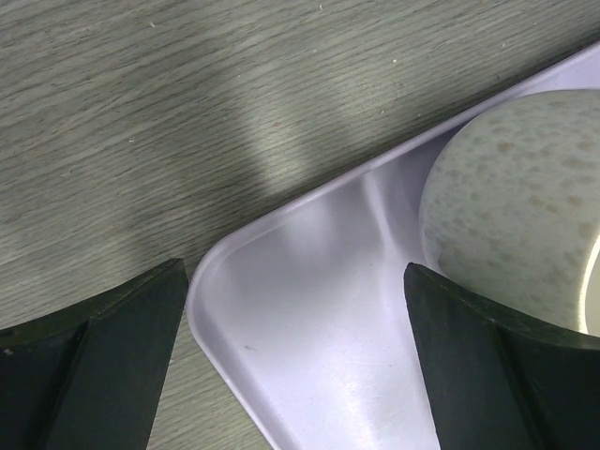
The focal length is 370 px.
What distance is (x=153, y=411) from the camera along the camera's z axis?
11.6 cm

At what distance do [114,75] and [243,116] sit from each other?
49 mm

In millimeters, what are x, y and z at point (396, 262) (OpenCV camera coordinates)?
(48, 18, 182)

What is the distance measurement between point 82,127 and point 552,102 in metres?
0.163

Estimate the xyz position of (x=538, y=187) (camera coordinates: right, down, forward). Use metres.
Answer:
(0.067, -0.011, 0.102)

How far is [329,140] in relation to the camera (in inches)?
6.25

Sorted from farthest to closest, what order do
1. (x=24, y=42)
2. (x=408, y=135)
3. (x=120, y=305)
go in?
(x=408, y=135)
(x=24, y=42)
(x=120, y=305)

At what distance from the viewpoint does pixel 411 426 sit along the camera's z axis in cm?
21.5

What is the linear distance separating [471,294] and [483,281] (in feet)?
0.056

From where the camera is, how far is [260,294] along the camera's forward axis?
17.0 centimetres

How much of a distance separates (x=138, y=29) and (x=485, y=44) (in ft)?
0.477

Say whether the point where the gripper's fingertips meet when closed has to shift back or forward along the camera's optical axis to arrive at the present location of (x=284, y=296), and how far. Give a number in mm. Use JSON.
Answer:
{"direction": "forward", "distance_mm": 23}

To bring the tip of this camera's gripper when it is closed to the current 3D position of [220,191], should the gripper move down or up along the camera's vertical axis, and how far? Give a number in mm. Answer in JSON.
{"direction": "up", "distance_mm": 32}

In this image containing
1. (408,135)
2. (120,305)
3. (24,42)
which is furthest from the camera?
(408,135)

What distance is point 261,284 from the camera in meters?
0.168

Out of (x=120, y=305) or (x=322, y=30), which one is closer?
(x=120, y=305)

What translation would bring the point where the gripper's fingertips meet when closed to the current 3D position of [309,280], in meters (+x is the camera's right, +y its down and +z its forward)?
(0.007, 0.009, 0.024)

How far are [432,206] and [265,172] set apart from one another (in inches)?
2.71

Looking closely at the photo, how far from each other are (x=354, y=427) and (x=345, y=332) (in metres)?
0.064

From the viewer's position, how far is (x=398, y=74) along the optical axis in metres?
0.157

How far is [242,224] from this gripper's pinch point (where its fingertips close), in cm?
3.1

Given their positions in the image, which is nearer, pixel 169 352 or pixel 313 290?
pixel 169 352

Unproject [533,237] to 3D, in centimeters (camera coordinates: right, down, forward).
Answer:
(6.6, 0.3, 10.2)

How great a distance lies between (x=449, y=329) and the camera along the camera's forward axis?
0.105 metres

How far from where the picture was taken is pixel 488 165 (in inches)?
4.59

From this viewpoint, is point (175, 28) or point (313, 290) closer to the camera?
point (175, 28)

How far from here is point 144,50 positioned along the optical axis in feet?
0.439
